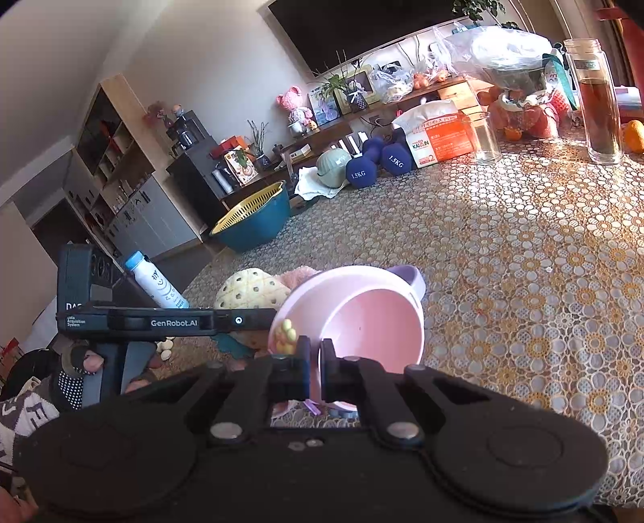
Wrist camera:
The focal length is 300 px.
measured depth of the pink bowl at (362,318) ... 0.17 m
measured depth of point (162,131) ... 2.58 m
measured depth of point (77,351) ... 0.18 m
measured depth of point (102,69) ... 2.06 m
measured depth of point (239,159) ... 2.37 m
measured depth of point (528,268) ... 0.23 m
